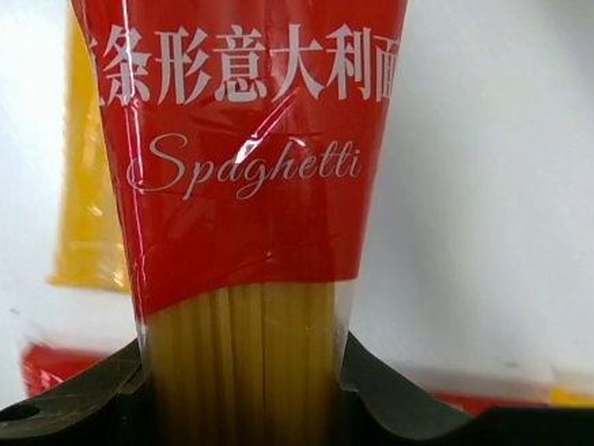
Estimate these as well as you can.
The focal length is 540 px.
[request] the camera and pixel <317, 197> less than 5cm apart? Answer yes or no.
[reply] no
[request] Give the depth of pixel <230, 61> relative to the camera. Use centimetres. Round it.
[reply] roughly 8cm
[request] Need the camera-distance difference: pixel <60, 210> minus pixel <84, 2>. Use centimetres. Round it.
[reply] roughly 21cm
[request] what is distance of pixel <124, 89> to the camera
Use centimetres. Round it.
[reply] roughly 8cm
[request] Straight-line distance, pixel <317, 197> to pixel <60, 210> in centimetres? Round it.
[reply] roughly 25cm
[request] Estimate the camera's range to pixel <272, 275>. Use centimetres. Round it.
[reply] roughly 8cm
[request] Does the gap between the lens and pixel <290, 434> exceed 4cm? Answer yes or no.
[reply] yes
